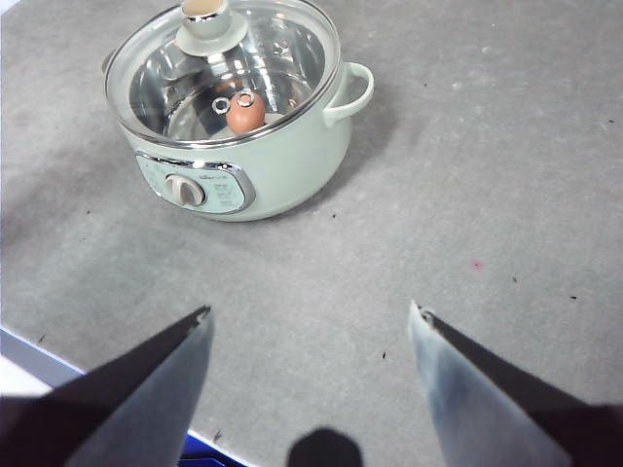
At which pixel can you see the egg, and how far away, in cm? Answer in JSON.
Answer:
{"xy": [246, 113], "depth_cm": 45.8}

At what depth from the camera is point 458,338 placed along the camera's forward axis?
0.111m

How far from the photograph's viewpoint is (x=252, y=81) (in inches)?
20.47

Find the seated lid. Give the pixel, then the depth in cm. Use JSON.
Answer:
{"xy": [222, 73], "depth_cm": 51.2}

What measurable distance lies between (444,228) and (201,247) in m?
0.265

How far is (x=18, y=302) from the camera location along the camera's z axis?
0.472 meters

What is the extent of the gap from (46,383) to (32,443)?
445 millimetres

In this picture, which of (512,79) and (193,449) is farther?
(512,79)

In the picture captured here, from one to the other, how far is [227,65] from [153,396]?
1.570ft

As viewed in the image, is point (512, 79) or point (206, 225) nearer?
point (206, 225)

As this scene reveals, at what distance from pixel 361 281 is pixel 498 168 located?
20.7cm

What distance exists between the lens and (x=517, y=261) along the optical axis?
0.434m

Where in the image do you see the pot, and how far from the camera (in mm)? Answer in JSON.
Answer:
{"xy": [282, 175], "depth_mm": 428}

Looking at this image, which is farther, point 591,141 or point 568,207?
point 591,141

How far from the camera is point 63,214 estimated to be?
53.1cm

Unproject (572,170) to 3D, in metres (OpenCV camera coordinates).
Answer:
(0.277, -0.067, 0.483)

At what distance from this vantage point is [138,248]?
493 mm

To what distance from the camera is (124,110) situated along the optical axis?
43.0cm

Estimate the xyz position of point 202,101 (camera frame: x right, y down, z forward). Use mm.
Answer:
(-139, -156, 525)

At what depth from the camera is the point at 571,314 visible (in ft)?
1.314
